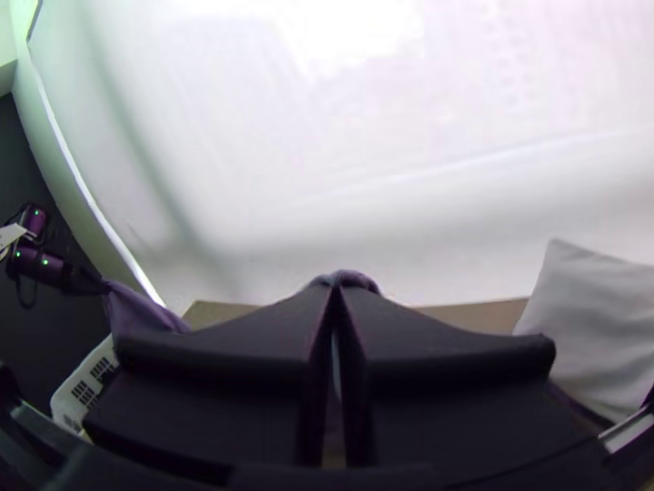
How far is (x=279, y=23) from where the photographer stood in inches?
14.71

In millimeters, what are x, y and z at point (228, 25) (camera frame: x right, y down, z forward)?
(-167, -352, 399)

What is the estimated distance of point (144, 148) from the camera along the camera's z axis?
0.65 metres

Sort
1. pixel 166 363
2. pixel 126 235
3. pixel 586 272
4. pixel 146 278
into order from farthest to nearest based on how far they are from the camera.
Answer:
pixel 146 278
pixel 126 235
pixel 586 272
pixel 166 363

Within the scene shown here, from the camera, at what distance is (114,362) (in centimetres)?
94.2

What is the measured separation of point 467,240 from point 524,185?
134mm

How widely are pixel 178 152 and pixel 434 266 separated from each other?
1.904 feet

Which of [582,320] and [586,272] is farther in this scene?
[586,272]

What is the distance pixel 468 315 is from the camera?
463mm

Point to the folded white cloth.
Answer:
(636, 318)

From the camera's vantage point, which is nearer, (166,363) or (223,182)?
(166,363)

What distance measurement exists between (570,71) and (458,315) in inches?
16.12

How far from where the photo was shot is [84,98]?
2.115ft

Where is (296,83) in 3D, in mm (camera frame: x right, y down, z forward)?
(-48, -244, 426)

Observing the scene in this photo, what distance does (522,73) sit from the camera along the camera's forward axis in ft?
0.98

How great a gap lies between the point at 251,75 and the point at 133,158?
46.8 cm

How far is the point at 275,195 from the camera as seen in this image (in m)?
0.58

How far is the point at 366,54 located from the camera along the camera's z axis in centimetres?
36.4
